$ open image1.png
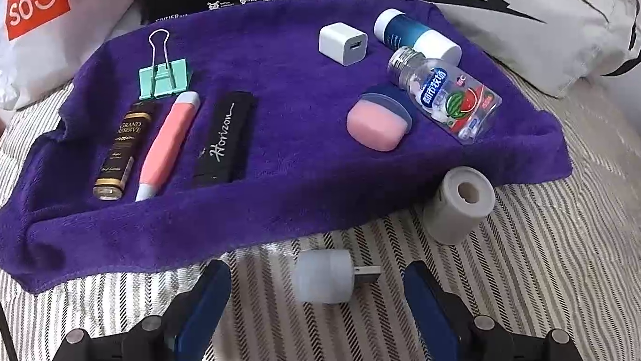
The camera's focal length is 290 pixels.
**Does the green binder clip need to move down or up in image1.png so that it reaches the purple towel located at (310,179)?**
down

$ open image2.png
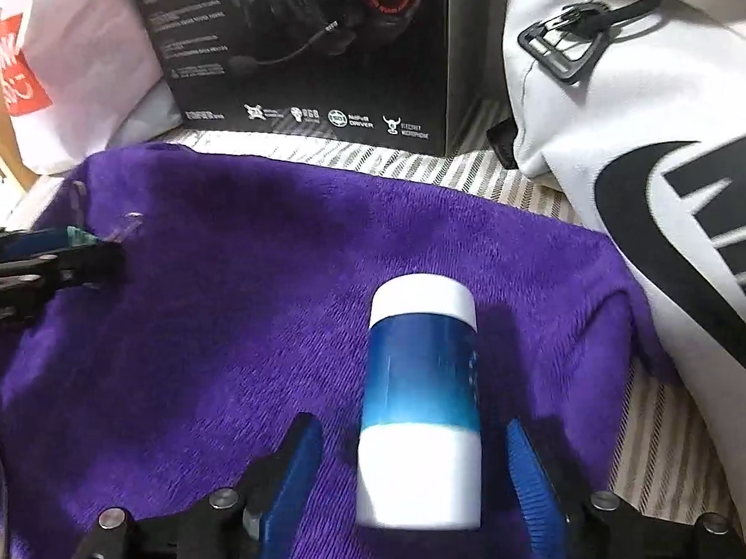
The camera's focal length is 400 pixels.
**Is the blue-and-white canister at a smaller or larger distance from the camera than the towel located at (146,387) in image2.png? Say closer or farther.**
closer

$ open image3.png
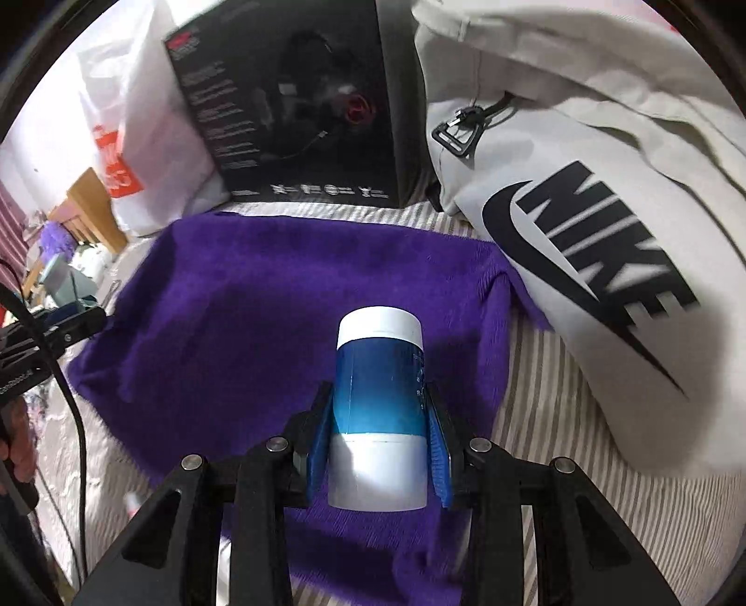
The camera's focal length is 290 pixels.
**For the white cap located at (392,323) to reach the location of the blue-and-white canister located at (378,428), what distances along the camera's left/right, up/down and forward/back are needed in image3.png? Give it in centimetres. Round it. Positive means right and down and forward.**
[0, 3, -2]

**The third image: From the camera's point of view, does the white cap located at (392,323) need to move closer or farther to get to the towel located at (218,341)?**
farther

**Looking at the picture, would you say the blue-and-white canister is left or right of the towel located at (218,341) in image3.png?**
right

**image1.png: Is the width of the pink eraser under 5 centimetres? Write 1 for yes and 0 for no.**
1

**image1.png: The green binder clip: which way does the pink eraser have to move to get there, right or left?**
left

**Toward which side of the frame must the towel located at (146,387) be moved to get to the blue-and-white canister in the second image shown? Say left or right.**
right

